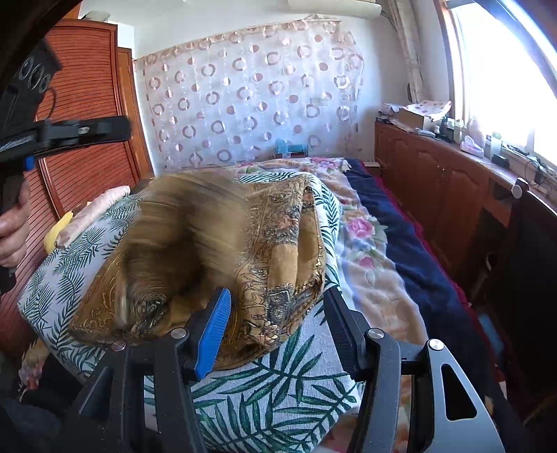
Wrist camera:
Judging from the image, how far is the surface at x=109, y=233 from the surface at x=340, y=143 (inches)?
81.3 in
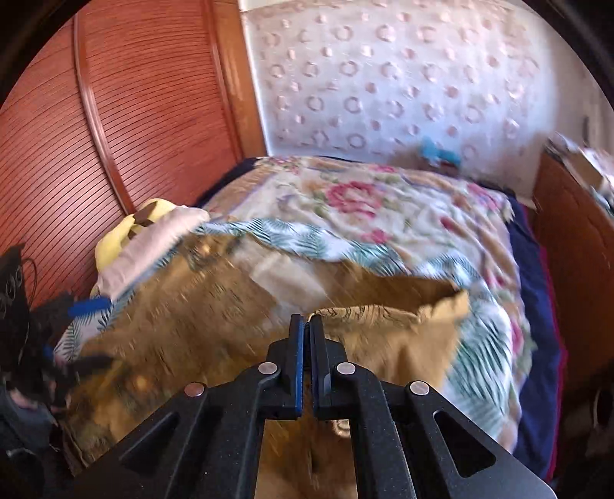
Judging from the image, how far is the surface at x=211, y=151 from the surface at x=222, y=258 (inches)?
36.7 in
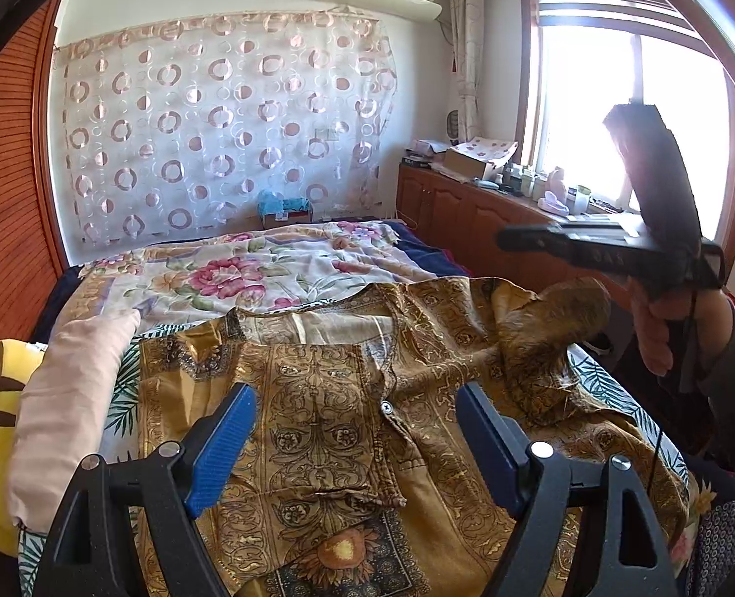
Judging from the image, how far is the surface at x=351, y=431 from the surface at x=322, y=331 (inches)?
5.0 in
